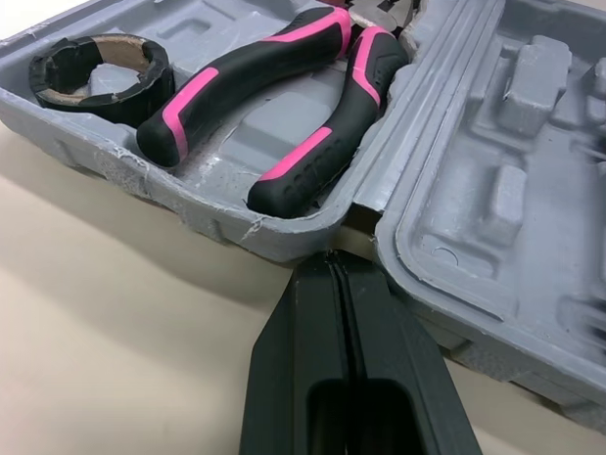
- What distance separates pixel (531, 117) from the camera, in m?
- 0.132 m from the camera.
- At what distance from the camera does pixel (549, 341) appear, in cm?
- About 7.4 cm.
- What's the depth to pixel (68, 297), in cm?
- 9.6 cm, roughly.
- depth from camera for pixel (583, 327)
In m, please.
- The camera is 0.094 m from pixel (583, 327).
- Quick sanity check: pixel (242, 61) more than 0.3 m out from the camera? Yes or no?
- no
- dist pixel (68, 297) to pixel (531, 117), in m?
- That's roughly 0.154 m.
